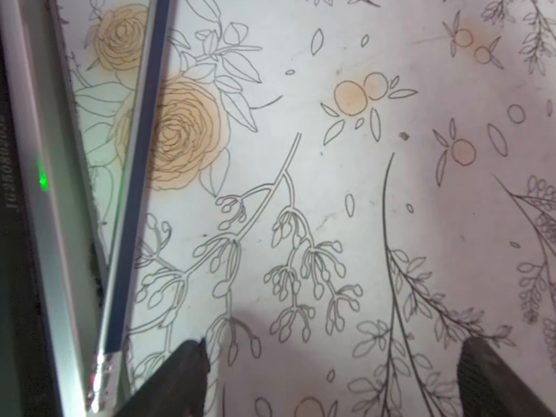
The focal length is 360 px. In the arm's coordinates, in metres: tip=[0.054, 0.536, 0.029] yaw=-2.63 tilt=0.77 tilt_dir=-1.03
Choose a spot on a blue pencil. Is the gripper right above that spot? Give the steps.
Blue pencil: pixel (139, 123)
Going straight down, the gripper lands at: (333, 355)
Error right in the image ≈ -0.068 m
Error up in the image ≈ 0.068 m
Image right, in the arm's axes = (cos(yaw), sin(yaw)) = (cos(-2.63), sin(-2.63)) = (-0.872, -0.490)
Image up, in the arm's axes = (-sin(yaw), cos(yaw)) = (0.490, -0.872)
Move = error right × image right + error up × image up = -0.068 × (-0.872, -0.490) + 0.068 × (0.490, -0.872) = (0.093, -0.026) m
Goal = tip + move = (0.054, 0.536) + (0.093, -0.026) = (0.147, 0.510) m
Length of the move = √(0.093² + (-0.026)²) = 0.097 m
Lined up (within 0.02 m)? 0.097 ≥ 0.02, so no
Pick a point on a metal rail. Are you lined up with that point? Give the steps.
Metal rail: pixel (46, 112)
Going straight down, the gripper lands at: (333, 355)
Error right in the image ≈ -0.104 m
Error up in the image ≈ 0.074 m
Image right, in the arm's axes = (cos(yaw), sin(yaw)) = (cos(-2.63), sin(-2.63)) = (-0.872, -0.490)
Image up, in the arm's axes = (-sin(yaw), cos(yaw)) = (0.490, -0.872)
Move = error right × image right + error up × image up = -0.104 × (-0.872, -0.490) + 0.074 × (0.490, -0.872) = (0.127, -0.014) m
Goal = tip + move = (0.054, 0.536) + (0.127, -0.014) = (0.181, 0.522) m
Length of the move = √(0.127² + (-0.014)²) = 0.128 m
Lined up (within 0.02 m)? 0.128 ≥ 0.02, so no
